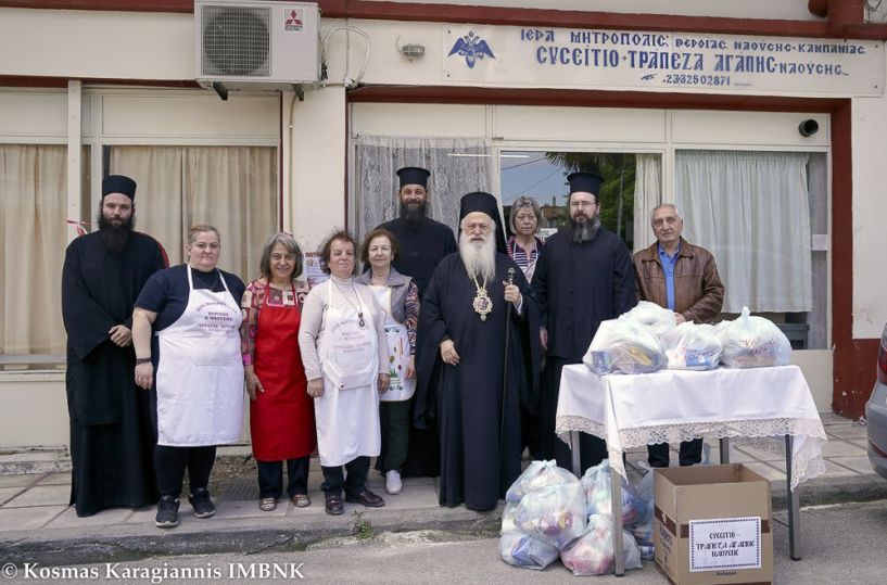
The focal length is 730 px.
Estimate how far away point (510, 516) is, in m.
3.963
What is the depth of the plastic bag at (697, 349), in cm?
365.6
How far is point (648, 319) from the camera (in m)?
3.885
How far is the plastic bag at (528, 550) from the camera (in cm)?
381.4
